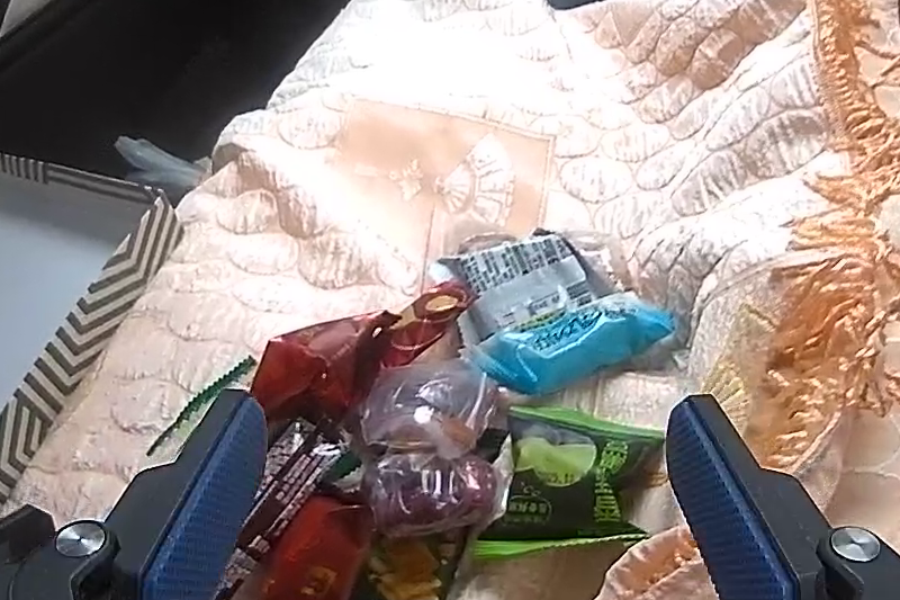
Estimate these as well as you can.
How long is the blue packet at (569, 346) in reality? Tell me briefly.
Looks like 81mm.

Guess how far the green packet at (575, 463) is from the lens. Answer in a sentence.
That's 229mm.

